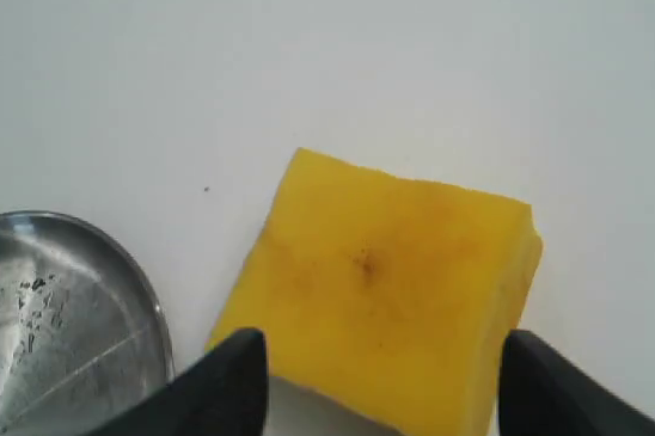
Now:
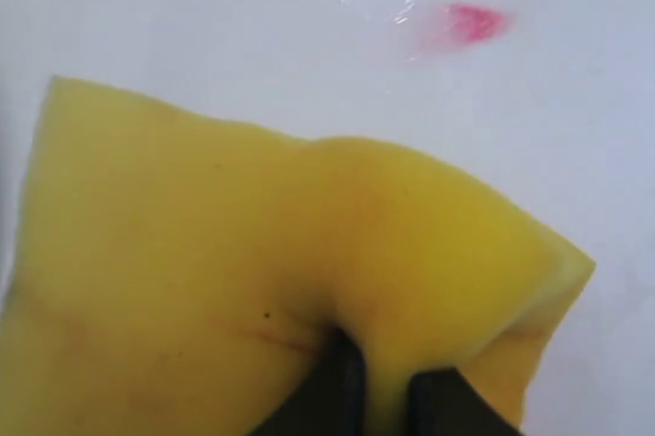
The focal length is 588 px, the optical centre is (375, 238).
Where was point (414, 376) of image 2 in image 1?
on the gripper
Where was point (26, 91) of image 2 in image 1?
[199, 342]
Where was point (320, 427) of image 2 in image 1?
on the gripper
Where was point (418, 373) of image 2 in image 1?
on the gripper
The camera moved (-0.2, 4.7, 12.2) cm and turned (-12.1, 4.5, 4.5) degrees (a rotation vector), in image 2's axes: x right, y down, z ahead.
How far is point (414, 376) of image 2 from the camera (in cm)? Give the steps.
In image 1: it moves with the camera, so can't triangulate
Depth ≈ 9.4 cm
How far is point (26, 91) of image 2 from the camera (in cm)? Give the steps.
In image 1: (199, 342)
Lens distortion: small
Without the rotation = (199, 342) rotated by (12.1, -4.5, -4.5) degrees = (155, 233)
Shift in y = 233 − 91 = 142 px
Pixels from centre = 233 − 238 = -5 px
Depth = (focal length × move down − pixels from centre × move ahead) ÷ shift = (588 × 4.7 − (-5) × 12.2) ÷ 142 = (2763.6 − (-61)) ÷ 142 = 2824.6 ÷ 142 = 19.9 cm
